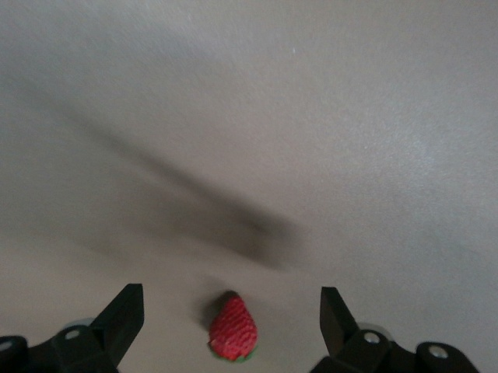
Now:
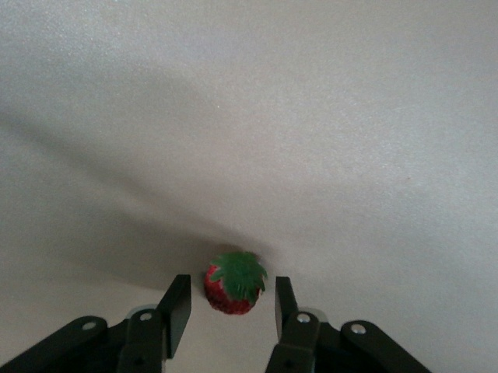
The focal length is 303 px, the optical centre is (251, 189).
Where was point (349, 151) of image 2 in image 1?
[476, 196]
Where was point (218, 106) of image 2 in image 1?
[366, 147]
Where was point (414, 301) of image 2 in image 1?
out of view
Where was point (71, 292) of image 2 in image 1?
[211, 290]
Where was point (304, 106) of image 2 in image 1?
[443, 153]
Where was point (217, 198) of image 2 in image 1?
[350, 225]
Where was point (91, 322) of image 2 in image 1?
on the gripper
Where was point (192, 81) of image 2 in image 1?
[348, 124]
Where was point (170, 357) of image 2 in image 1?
on the gripper
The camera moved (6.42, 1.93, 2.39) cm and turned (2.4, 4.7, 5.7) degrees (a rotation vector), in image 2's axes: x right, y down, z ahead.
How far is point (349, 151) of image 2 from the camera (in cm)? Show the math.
Same point in image 1: (476, 196)
Lens distortion: small
Corrected for the turn = (476, 196) rotated by (-2.4, -4.7, -5.7) degrees = (440, 188)
Parallax in x = 440 - 349 = 91 px
Pixels from centre = 440 - 251 = 189 px
Depth = (focal length × move right - pixels from centre × move ahead) / parallax = (303 × 6.42 - 189 × 2.39) / 91 = (1945.26 - 451.71) / 91 = 1493.55 / 91 = 16.4 cm
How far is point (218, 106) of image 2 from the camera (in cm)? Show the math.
Same point in image 1: (366, 147)
Lens distortion: small
Corrected for the turn = (366, 147) rotated by (-2.4, -4.7, -5.7) degrees = (334, 151)
Parallax in x = 334 - 218 = 116 px
Pixels from centre = 334 - 251 = 83 px
Depth = (focal length × move right - pixels from centre × move ahead) / parallax = (303 × 6.42 - 83 × 2.39) / 116 = (1945.26 - 198.37) / 116 = 1746.89 / 116 = 15.1 cm
